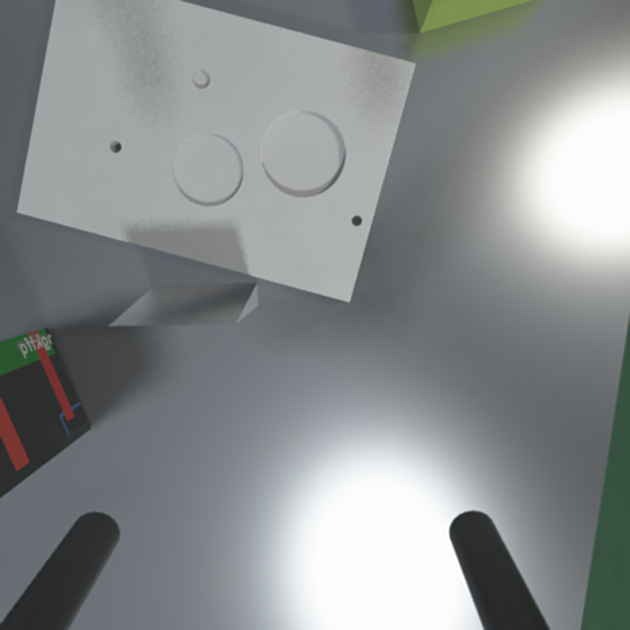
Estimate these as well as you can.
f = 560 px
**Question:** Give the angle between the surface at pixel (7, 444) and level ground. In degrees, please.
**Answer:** Approximately 90°

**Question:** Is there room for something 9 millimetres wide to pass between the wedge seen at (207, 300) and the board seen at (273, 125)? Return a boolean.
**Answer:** False

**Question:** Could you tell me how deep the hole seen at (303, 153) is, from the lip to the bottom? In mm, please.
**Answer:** Approximately 5 millimetres

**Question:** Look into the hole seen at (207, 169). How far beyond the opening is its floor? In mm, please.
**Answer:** Approximately 3 millimetres

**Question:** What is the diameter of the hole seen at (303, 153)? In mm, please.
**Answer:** Approximately 47 millimetres

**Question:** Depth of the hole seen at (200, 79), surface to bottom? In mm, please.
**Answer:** Approximately 3 millimetres

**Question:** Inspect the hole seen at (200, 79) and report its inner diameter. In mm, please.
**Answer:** Approximately 10 millimetres

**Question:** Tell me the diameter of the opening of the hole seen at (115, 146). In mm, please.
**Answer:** Approximately 6 millimetres

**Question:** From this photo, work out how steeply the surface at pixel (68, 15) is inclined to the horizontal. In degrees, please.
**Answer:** Approximately 0°

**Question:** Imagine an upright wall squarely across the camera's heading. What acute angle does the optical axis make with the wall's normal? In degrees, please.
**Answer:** Approximately 82°

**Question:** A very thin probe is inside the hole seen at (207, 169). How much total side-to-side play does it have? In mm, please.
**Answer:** Approximately 40 millimetres

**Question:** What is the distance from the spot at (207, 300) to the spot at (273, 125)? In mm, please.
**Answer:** Approximately 103 millimetres

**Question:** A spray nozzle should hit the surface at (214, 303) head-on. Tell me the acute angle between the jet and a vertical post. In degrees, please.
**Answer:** Approximately 79°

